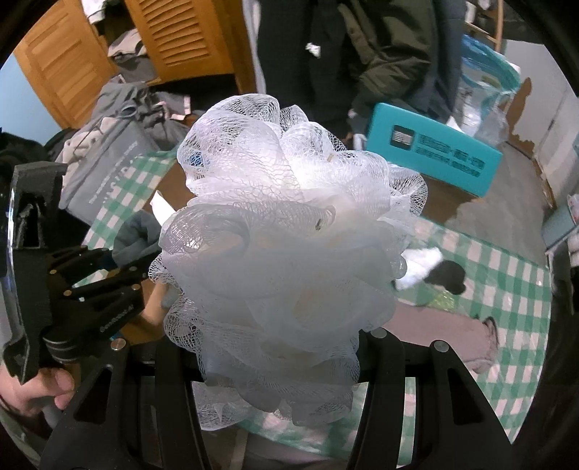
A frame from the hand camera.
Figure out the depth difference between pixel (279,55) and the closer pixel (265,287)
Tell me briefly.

34 cm, approximately.

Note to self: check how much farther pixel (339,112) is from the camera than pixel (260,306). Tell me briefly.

Estimated 44 cm.

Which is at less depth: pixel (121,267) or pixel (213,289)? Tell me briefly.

The closer one is pixel (213,289).

